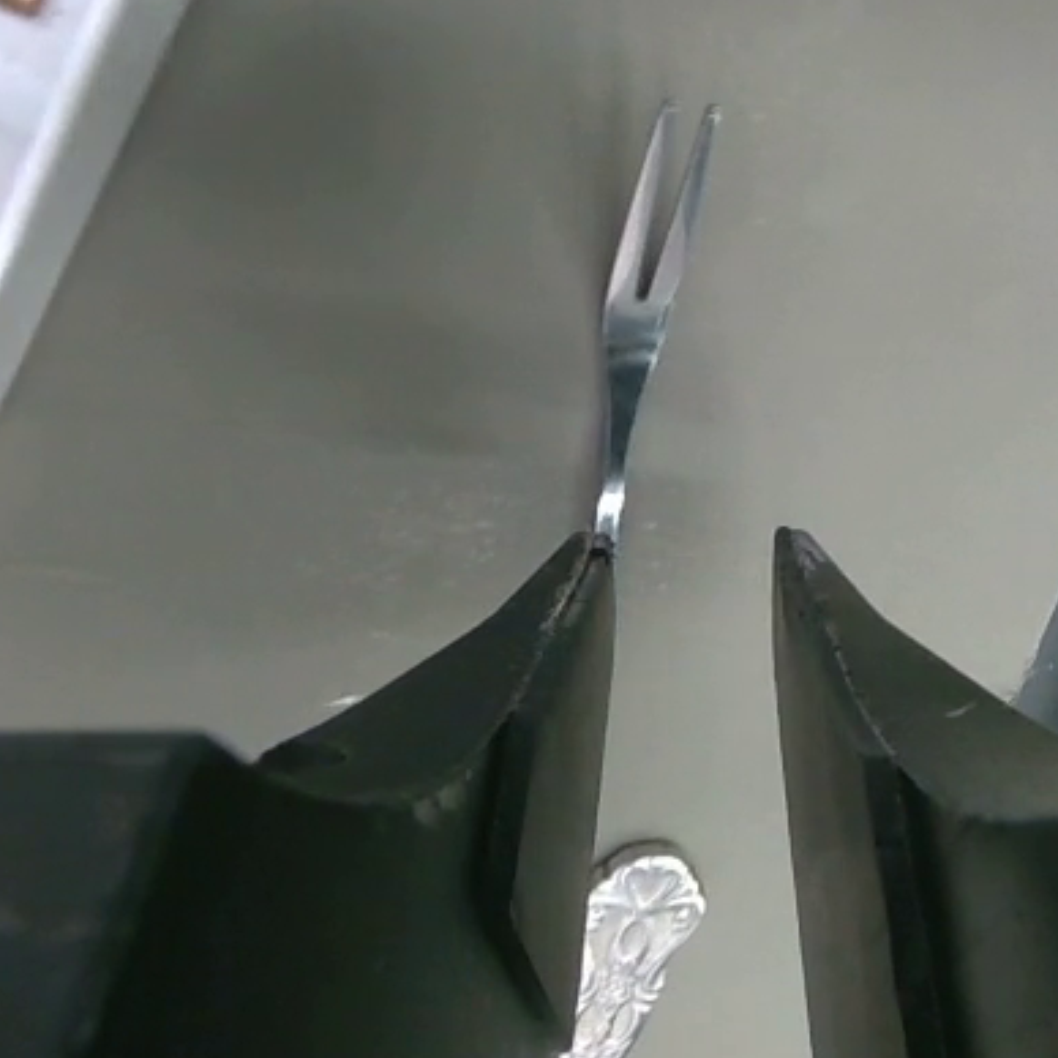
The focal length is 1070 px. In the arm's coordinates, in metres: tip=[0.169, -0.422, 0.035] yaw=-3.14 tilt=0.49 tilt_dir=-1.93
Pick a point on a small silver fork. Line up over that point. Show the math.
Small silver fork: at (642, 284)
Where the gripper would land: (664, 489)
Error right in the image ≈ -0.003 m
Error up in the image ≈ 0.034 m
Image right, in the arm's axes = (cos(yaw), sin(yaw)) = (cos(-3.14), sin(-3.14)) = (-1.000, -0.002)
Image up, in the arm's axes = (-sin(yaw), cos(yaw)) = (0.002, -1.000)
Move = error right × image right + error up × image up = -0.003 × (-1.000, -0.002) + 0.034 × (0.002, -1.000) = (0.003, -0.034) m
New position = tip + move = (0.169, -0.422) + (0.003, -0.034) = (0.172, -0.456) m
Distance to move = √(0.003² + (-0.034)²) = 0.034 m
Lined up to begin with (within 0.02 m)? 0.034 ≥ 0.02, so no
